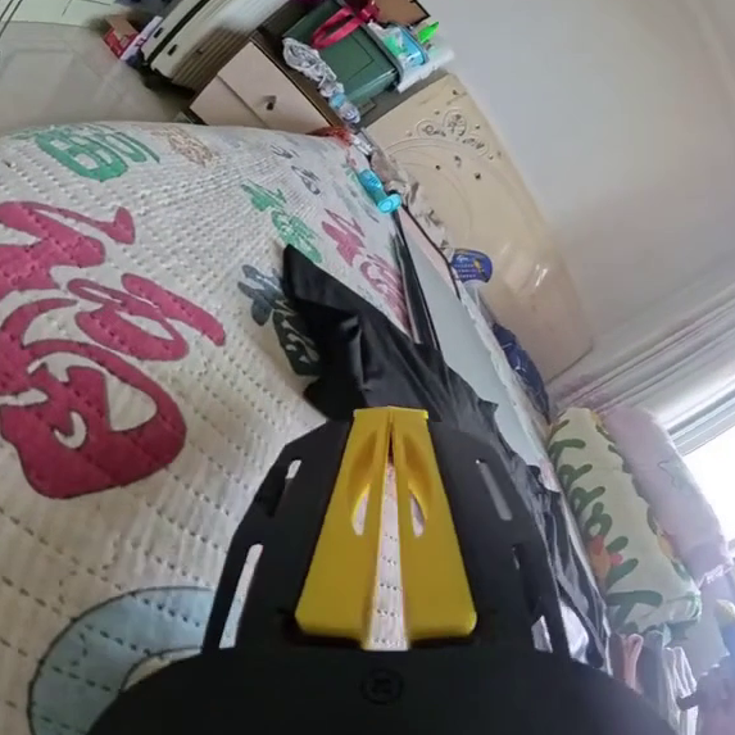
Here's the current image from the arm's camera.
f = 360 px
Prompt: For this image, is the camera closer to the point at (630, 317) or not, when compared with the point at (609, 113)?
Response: no

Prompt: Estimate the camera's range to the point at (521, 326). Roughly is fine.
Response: 2.8m

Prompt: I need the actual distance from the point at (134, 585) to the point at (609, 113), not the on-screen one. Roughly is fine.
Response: 3.2m

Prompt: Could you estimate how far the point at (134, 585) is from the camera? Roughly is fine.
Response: 0.1m

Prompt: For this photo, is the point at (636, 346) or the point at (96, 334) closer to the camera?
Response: the point at (96, 334)

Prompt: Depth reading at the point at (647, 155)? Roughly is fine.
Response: 2.0m

